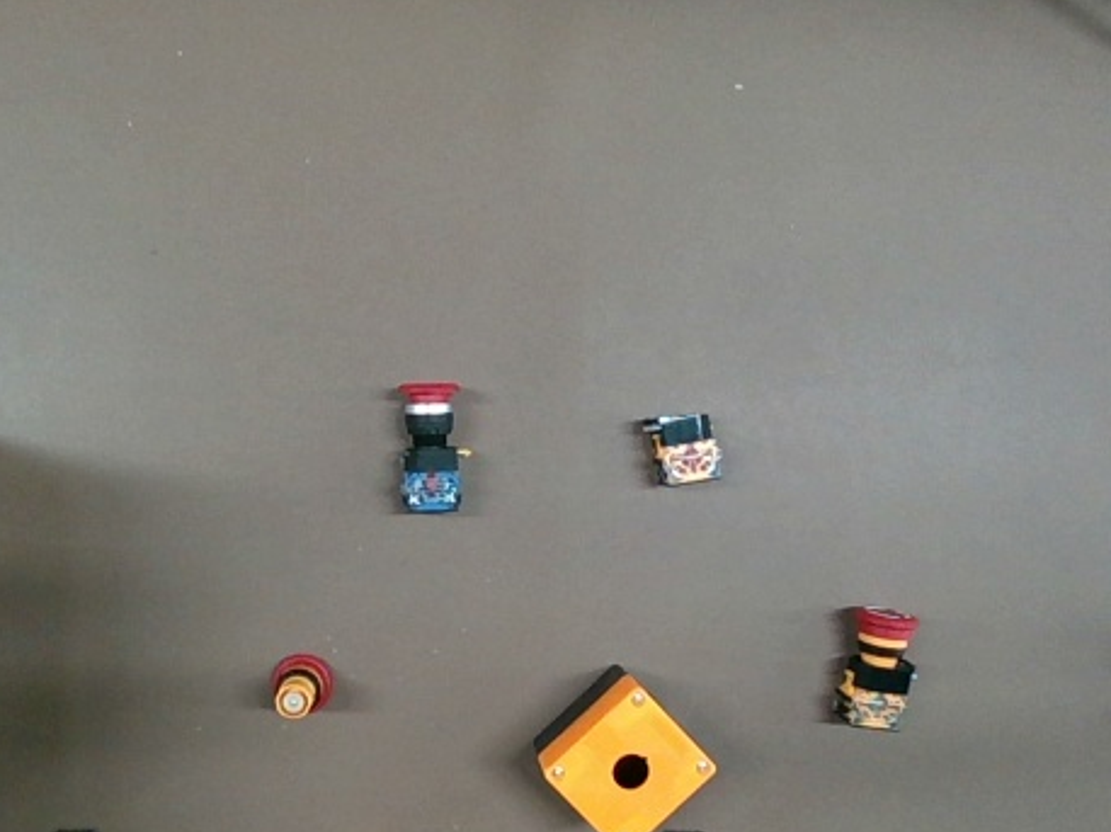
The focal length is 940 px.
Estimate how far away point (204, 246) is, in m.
0.58
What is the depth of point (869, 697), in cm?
59.5
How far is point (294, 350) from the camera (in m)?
0.59
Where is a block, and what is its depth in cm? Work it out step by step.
Pixel: (624, 762)
Endpoints: (573, 806), (667, 715)
Apparent size = sqrt((667 - 573)^2 + (806 - 715)^2) = 131 px
Physical size ≈ 7.7 cm
Depth = focal length * physical size / apparent size = 940 * 7.7 / 131 = 55.3 cm
